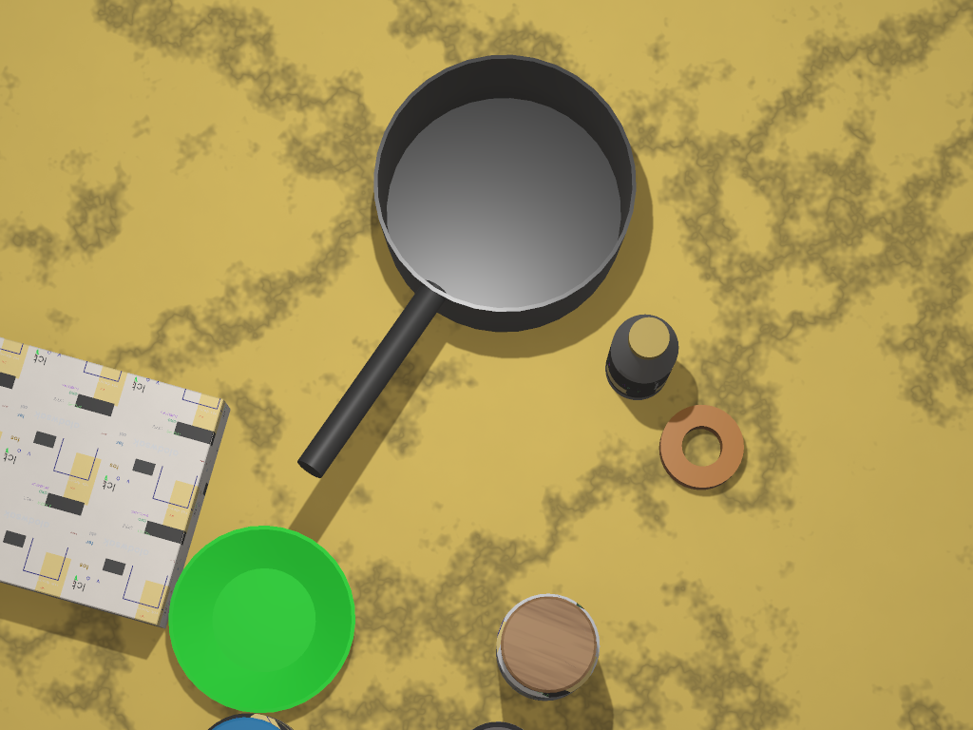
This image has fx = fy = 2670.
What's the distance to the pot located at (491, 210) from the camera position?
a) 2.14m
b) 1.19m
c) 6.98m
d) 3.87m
a)
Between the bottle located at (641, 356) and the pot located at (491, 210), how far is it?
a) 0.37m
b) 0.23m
b)
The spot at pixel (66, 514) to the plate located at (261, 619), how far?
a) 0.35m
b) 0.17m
b)
